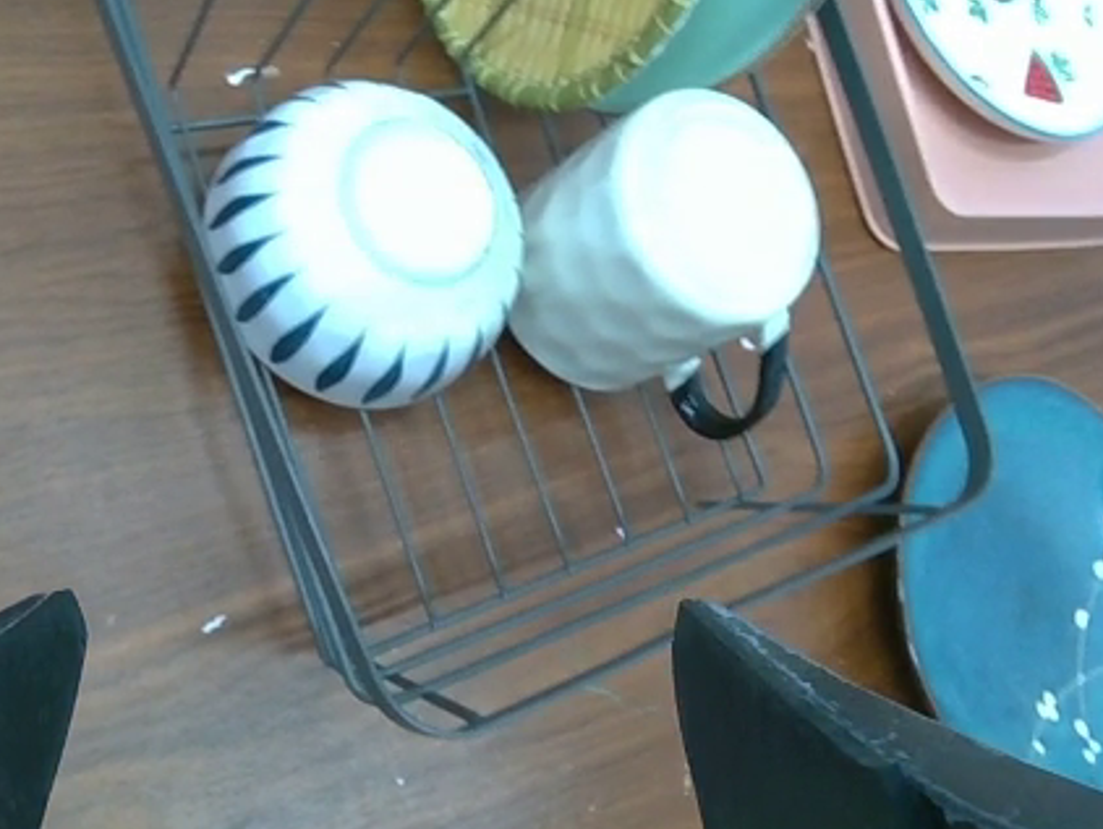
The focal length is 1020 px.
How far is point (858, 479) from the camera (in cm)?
48.7
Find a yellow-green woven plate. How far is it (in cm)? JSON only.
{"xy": [555, 14], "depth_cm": 37.1}
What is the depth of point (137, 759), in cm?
33.0
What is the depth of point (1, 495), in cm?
32.6
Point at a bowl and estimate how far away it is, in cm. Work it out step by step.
Pixel: (364, 231)
Edges: (251, 130), (480, 359)
Size in pixels = sqrt((480 - 251)^2 + (359 - 130)^2) = 324 px
Real size: about 10.4 cm
Distance = focal length * real size / size in pixels = 1020 * 10.4 / 324 = 32.7 cm
